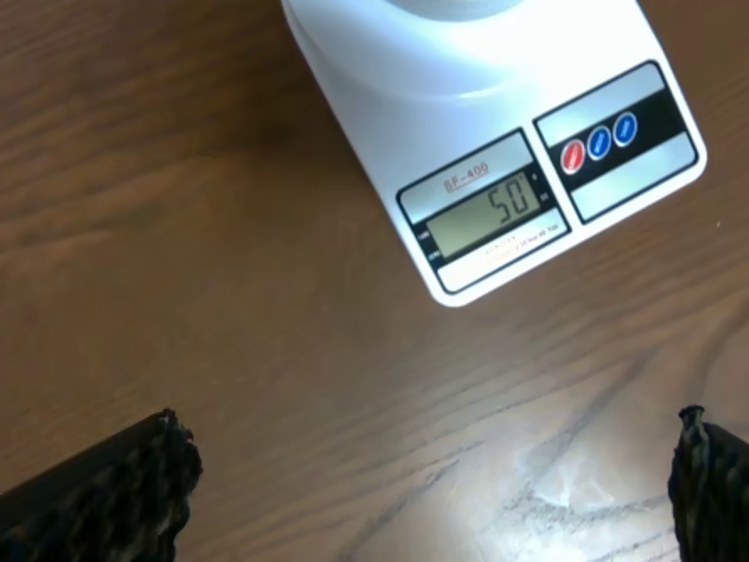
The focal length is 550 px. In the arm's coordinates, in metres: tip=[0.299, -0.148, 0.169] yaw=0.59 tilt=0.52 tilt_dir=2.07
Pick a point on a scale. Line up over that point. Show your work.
Scale: pixel (401, 108)
Going straight down, the gripper lands at: (417, 352)
Error right in the picture ≈ -0.009 m
Error up in the picture ≈ 0.112 m
Picture right, in the arm's axes = (cos(yaw), sin(yaw)) = (cos(0.59), sin(0.59)) = (0.831, 0.556)
Picture up, in the arm's axes = (-sin(yaw), cos(yaw)) = (-0.556, 0.831)
Move = error right × picture right + error up × picture up = -0.009 × (0.831, 0.556) + 0.112 × (-0.556, 0.831) = (-0.070, 0.088) m
Target = tip + move = (0.299, -0.148) + (-0.070, 0.088) = (0.229, -0.060) m
Length of the move = √((-0.070)² + 0.088²) = 0.112 m
Lined up before the move (within 0.02 m)? 0.112 ≥ 0.02, so no
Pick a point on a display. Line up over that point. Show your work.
Display: pixel (495, 209)
Going straight down, the gripper lands at: (417, 352)
Error right in the picture ≈ 0.035 m
Error up in the picture ≈ 0.069 m
Picture right, in the arm's axes = (cos(yaw), sin(yaw)) = (cos(0.59), sin(0.59)) = (0.831, 0.556)
Picture up, in the arm's axes = (-sin(yaw), cos(yaw)) = (-0.556, 0.831)
Move = error right × picture right + error up × picture up = 0.035 × (0.831, 0.556) + 0.069 × (-0.556, 0.831) = (-0.009, 0.077) m
Target = tip + move = (0.299, -0.148) + (-0.009, 0.077) = (0.290, -0.071) m
Length of the move = √((-0.009)² + 0.077²) = 0.078 m
Lined up before the move (within 0.02 m)? 0.078 ≥ 0.02, so no
